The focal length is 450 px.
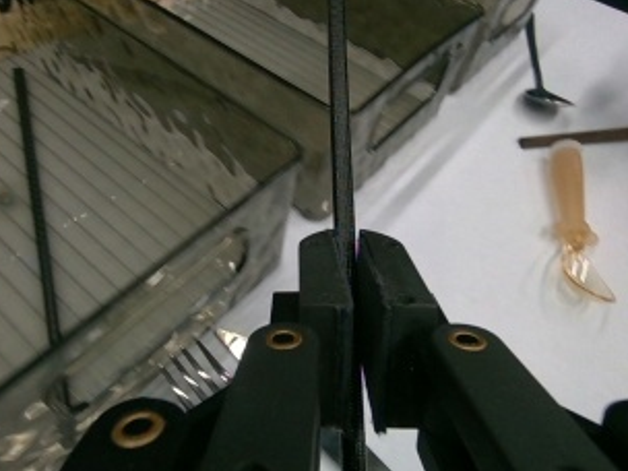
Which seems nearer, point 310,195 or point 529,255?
point 310,195

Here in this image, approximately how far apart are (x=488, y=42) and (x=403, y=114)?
132 mm

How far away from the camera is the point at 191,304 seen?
17.1cm

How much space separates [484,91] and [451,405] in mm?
346

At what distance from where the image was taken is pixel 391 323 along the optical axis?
0.248ft

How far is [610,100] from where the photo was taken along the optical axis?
1.241 ft

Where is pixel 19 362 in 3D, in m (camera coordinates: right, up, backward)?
(-0.123, -0.053, -0.184)

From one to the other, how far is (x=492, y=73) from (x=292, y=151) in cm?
27.2

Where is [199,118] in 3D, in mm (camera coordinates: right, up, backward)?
(-54, 55, -210)

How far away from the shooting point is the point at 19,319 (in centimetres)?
19.5

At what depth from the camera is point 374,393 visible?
0.261 feet

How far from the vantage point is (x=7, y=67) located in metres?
0.289

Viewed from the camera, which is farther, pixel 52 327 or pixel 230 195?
pixel 230 195

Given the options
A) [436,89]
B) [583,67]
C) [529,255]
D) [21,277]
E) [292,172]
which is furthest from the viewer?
[583,67]

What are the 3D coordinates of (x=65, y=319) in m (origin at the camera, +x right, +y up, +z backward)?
(-0.111, -0.037, -0.198)

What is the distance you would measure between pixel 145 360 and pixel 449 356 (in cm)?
13.5

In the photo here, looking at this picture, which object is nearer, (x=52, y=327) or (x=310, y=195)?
(x=52, y=327)

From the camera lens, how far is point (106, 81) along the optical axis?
0.246 metres

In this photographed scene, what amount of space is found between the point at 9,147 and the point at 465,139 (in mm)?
288

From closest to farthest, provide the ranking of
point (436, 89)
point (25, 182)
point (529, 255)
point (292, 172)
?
point (292, 172) → point (25, 182) → point (529, 255) → point (436, 89)

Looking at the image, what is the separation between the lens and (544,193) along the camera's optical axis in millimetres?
297

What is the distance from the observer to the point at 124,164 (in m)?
0.256
